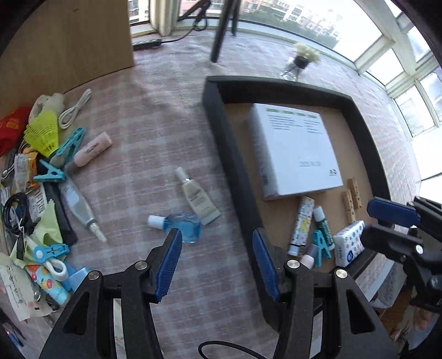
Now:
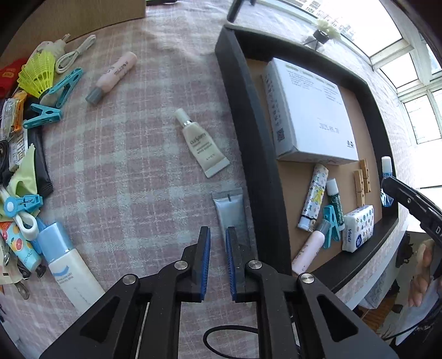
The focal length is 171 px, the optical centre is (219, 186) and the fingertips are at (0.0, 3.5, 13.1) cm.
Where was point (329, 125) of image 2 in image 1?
[311, 160]
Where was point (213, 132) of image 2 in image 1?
[208, 186]
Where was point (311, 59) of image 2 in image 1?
[292, 92]
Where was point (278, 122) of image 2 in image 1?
[262, 168]
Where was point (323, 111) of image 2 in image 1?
[304, 148]
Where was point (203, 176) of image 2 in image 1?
[202, 224]
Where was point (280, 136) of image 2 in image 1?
[265, 181]
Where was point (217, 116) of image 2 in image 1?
[210, 171]
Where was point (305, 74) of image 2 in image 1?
[285, 113]
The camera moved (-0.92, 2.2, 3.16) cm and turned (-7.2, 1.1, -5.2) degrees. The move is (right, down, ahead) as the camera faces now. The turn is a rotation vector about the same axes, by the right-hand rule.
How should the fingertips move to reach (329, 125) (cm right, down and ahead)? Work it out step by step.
Match in image 1: (311, 160)
Lens distortion: too large to triangulate
Estimated depth ~ 13.9 cm
Right of the camera ~ 11.3 cm
Down from the camera ~ -6.3 cm
From the fingertips = (right, down, depth) - fingertips = (11.3, -6.3, 13.9) - (0.0, 3.5, 13.1) = (11.3, -9.8, 0.8) cm
Between the fingers? no
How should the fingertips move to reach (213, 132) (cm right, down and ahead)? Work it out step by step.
Match in image 1: (208, 186)
Lens distortion: too large to triangulate
Estimated depth ~ 14.3 cm
Right of the camera ~ -0.5 cm
Down from the camera ~ -4.7 cm
From the fingertips = (right, down, depth) - fingertips = (-0.5, -4.7, 14.3) - (0.0, 3.5, 13.1) = (-0.5, -8.2, 1.2) cm
Between the fingers? no
